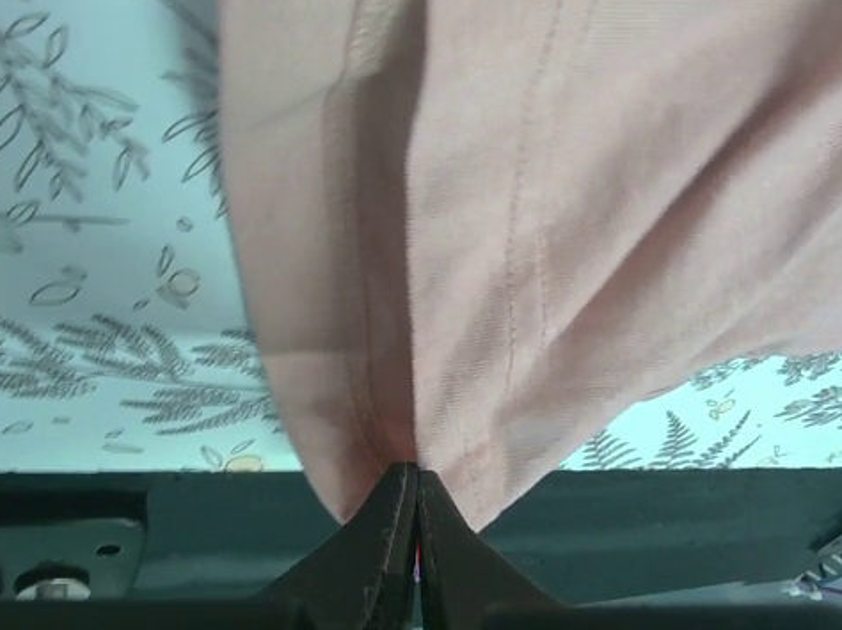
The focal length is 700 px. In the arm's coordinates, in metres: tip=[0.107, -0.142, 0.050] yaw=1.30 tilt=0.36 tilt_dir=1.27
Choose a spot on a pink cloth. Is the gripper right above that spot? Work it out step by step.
Pink cloth: pixel (574, 229)
Where the gripper would land: (372, 386)
Error right in the image ~ 0.051 m
Error up in the image ~ 0.028 m
Image right, in the arm's axes = (cos(yaw), sin(yaw)) = (cos(1.30), sin(1.30)) = (0.267, 0.964)
Image up, in the arm's axes = (-sin(yaw), cos(yaw)) = (-0.964, 0.267)
Move = error right * image right + error up * image up = 0.051 * (0.267, 0.964) + 0.028 * (-0.964, 0.267) = (-0.013, 0.057) m
Target = tip + move = (0.107, -0.142) + (-0.013, 0.057) = (0.094, -0.085) m
Distance to move = sqrt((-0.013)**2 + 0.057**2) = 0.058 m
Lined up (within 0.02 m)? 0.058 >= 0.02, so no
